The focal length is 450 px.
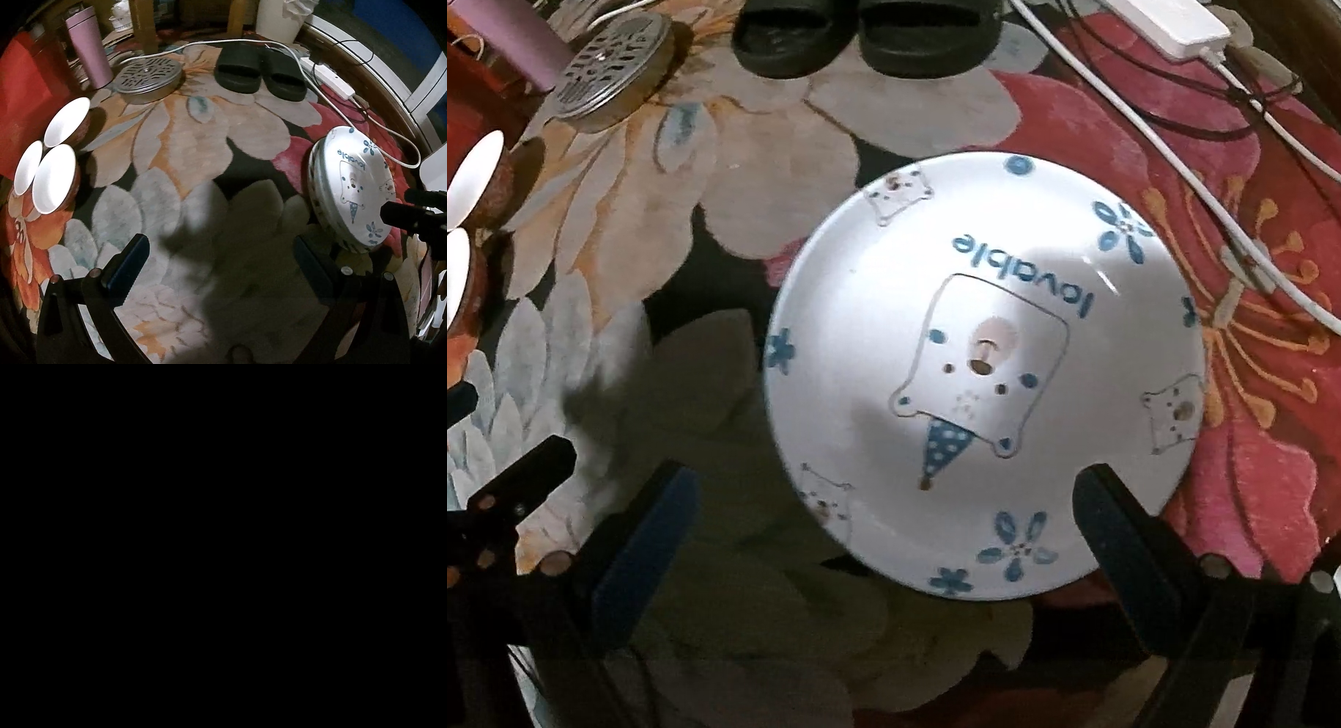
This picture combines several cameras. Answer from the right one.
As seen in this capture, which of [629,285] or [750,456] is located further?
[629,285]

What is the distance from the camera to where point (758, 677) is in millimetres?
210

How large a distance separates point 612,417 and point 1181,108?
1.480 ft

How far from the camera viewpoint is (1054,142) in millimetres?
246

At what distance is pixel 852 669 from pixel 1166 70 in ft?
1.496

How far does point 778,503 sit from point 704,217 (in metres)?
0.186

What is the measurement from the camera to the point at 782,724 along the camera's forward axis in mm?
202

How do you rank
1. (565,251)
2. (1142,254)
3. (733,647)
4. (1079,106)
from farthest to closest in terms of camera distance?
(565,251) → (1079,106) → (733,647) → (1142,254)

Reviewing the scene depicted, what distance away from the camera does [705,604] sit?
8.76 inches

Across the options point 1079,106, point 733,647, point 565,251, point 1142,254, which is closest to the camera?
point 1142,254

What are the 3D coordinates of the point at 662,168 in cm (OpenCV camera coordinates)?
(-17.1, -14.4, 28.0)

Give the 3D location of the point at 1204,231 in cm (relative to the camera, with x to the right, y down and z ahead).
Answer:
(19.5, -8.0, 22.4)

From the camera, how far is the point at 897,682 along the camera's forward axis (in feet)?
0.652

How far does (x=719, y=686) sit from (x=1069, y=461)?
0.243 m

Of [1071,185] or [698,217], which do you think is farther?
[698,217]

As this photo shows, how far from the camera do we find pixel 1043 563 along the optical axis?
0.171 m

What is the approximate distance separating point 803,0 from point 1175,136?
0.917 feet

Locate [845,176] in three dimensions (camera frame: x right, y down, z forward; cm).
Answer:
(-2.9, -11.4, 25.8)

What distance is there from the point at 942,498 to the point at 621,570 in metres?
0.148

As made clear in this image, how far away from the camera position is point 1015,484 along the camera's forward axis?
19.2cm

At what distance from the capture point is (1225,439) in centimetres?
20.2

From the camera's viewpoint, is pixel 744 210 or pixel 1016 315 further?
pixel 744 210

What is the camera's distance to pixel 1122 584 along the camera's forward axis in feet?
0.265
